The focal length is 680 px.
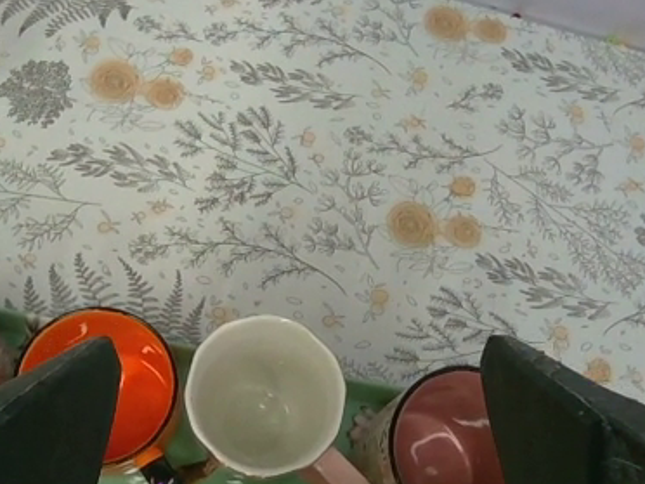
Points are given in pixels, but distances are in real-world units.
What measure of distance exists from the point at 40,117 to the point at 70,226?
9.7cm

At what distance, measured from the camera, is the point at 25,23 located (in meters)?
0.553

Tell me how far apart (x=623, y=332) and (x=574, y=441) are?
1.508ft

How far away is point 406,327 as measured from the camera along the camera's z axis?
0.494 metres

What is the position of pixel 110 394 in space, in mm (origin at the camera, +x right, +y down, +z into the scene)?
(-45, 32, 140)

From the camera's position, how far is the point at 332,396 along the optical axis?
13.95 inches

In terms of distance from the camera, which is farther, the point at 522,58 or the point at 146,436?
the point at 522,58

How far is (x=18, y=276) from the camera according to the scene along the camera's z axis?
1.539ft

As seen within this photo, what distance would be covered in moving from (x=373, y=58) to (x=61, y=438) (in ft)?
1.696

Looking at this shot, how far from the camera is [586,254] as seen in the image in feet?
1.766

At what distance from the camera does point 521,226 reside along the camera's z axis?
1.772 ft

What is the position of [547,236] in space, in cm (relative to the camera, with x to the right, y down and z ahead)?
(17.6, -0.4, 54.0)

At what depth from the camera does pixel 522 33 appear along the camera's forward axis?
24.36 inches

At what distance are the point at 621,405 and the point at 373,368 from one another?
383 millimetres

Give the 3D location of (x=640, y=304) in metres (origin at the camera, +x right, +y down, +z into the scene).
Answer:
(0.245, 0.048, 0.527)

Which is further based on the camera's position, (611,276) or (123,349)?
(611,276)

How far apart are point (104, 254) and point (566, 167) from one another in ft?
1.227

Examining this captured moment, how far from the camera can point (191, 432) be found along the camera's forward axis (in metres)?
0.435

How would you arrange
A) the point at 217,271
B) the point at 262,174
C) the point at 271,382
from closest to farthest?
the point at 271,382 < the point at 217,271 < the point at 262,174

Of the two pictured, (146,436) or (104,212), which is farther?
(104,212)

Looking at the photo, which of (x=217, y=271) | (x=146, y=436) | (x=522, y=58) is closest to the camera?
(x=146, y=436)

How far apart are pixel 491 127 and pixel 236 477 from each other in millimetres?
346

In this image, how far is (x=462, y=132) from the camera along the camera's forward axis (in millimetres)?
568
